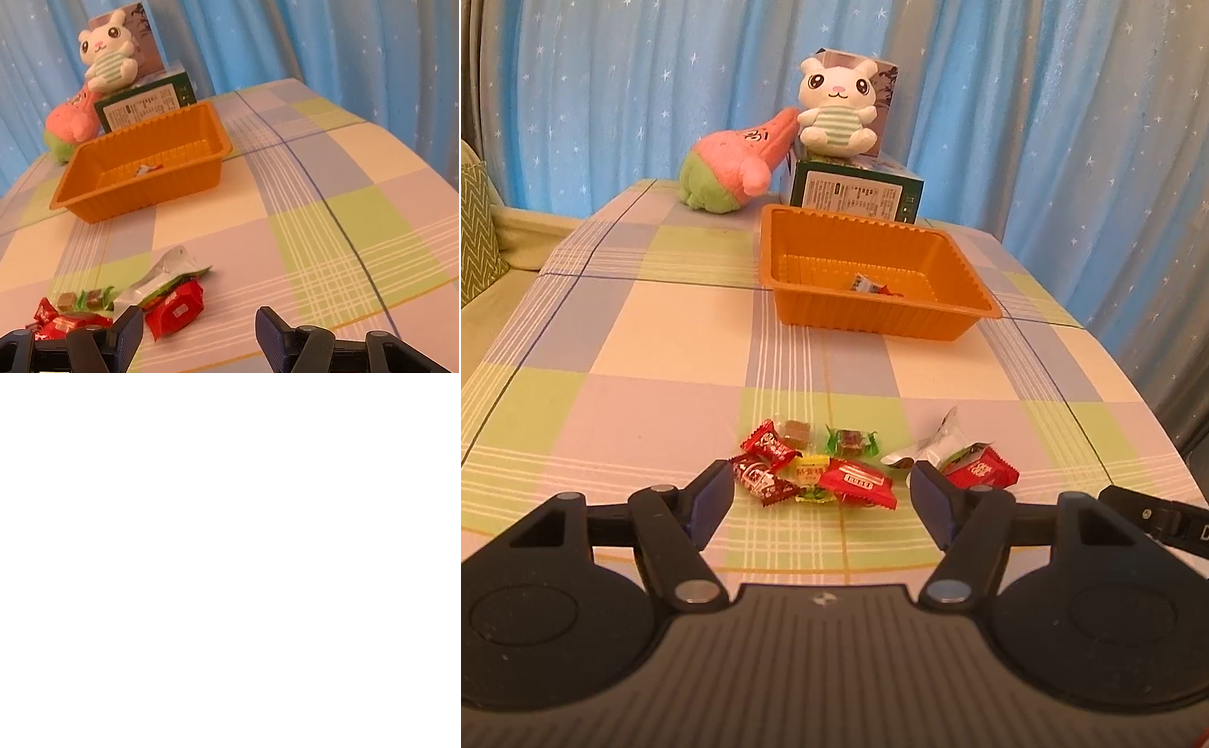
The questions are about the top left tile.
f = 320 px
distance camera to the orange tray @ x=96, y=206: 0.44 m
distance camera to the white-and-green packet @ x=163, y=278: 0.31 m
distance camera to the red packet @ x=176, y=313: 0.27 m
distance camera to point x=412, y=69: 0.86 m
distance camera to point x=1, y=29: 0.87 m
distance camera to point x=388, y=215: 0.34 m
